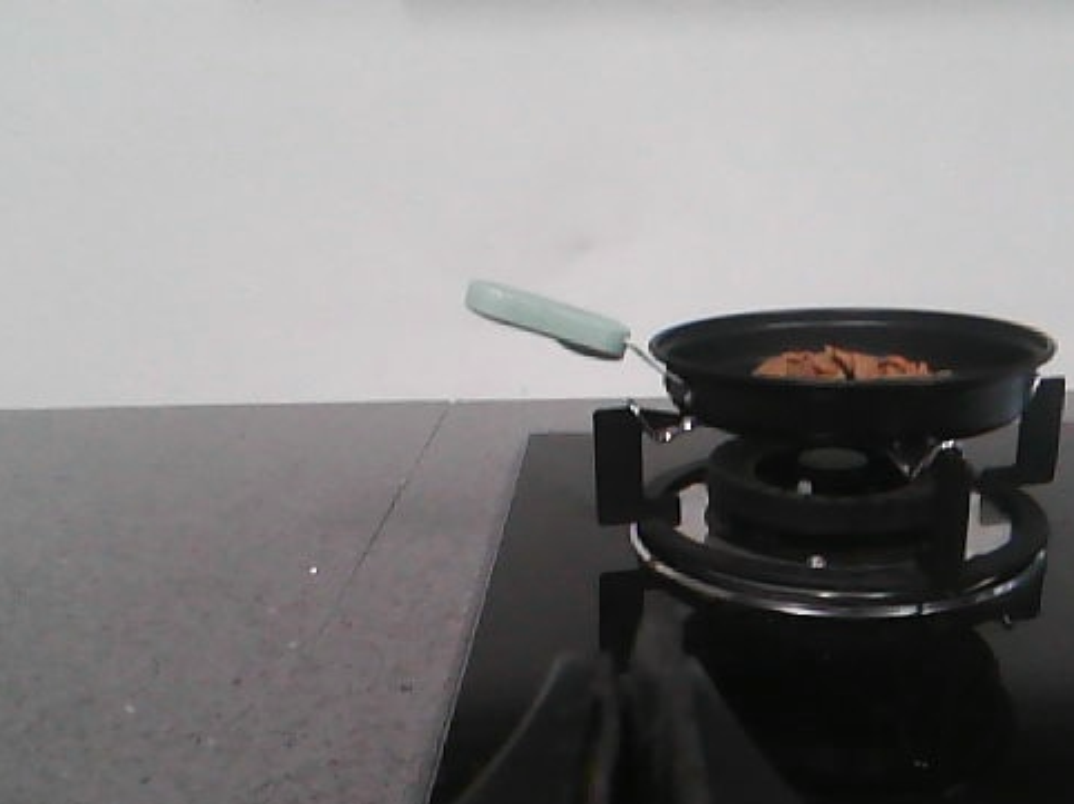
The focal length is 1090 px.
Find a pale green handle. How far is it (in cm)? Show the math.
Location: (584, 332)
Edges: (466, 292), (627, 346)
Size in pixels = √((627 − 466)² + (346 − 292)²) = 170 px
True size ≈ 6.4 cm
Depth = focal length × true size ÷ size in pixels = 1090 × 6.4 ÷ 170 = 41.0 cm
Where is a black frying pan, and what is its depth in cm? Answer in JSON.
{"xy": [972, 346], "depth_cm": 49.6}
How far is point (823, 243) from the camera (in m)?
0.71
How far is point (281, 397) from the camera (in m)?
0.74
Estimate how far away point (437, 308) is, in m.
0.72
